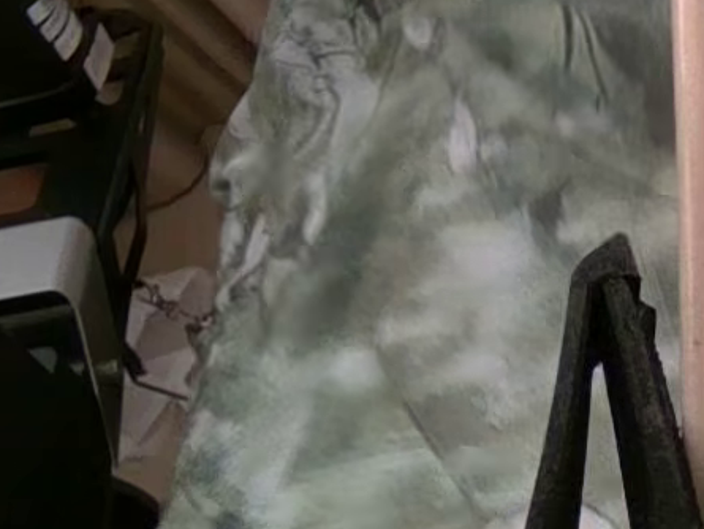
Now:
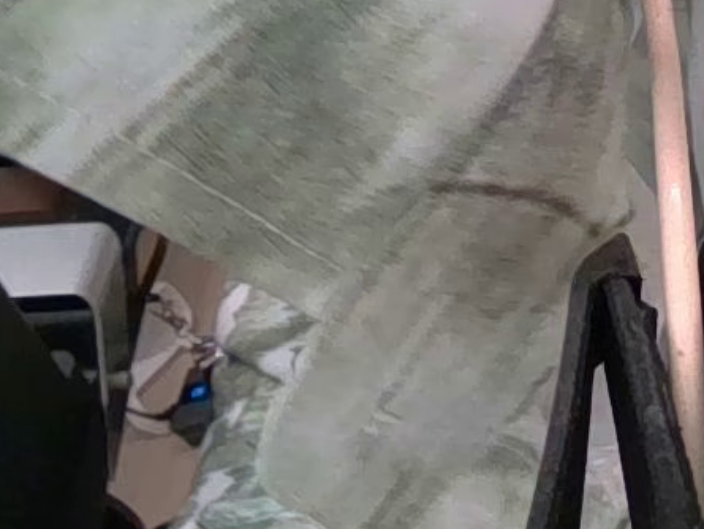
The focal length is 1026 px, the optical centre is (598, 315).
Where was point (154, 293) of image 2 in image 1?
[139, 279]
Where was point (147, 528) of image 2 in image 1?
[158, 502]
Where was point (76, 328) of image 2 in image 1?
[57, 324]
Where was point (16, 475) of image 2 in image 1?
[6, 474]
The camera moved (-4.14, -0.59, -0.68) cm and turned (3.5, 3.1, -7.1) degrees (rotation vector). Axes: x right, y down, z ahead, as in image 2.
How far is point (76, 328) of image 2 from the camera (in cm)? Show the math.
Match in image 1: (57, 324)
Lens distortion: small
With the camera's turn undone = (57, 324) rotated by (-3.5, -3.1, 7.1) degrees = (-17, 315)
Disparity in x = -17 - 76 = -93 px
Pixels from centre = -17 - 598 = -615 px
Depth = (focal length * move right - pixels from centre * move ahead) / disparity = (1026 * (-4.14) - (-615) * (-0.68)) / (-93) = (-4247.64 - 418.2) / (-93) = -4665.84 / (-93) = 50.2 cm
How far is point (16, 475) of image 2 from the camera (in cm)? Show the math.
Match in image 1: (6, 474)
Lens distortion: small
With the camera's turn undone = (6, 474) rotated by (-3.5, -3.1, 7.1) degrees = (-96, 464)
Disparity in x = -96 - 16 = -112 px
Pixels from centre = -96 - 598 = -694 px
Depth = (focal length * move right - pixels from centre * move ahead) / disparity = (1026 * (-4.14) - (-694) * (-0.68)) / (-112) = (-4247.64 - 471.92) / (-112) = -4719.56 / (-112) = 42.1 cm
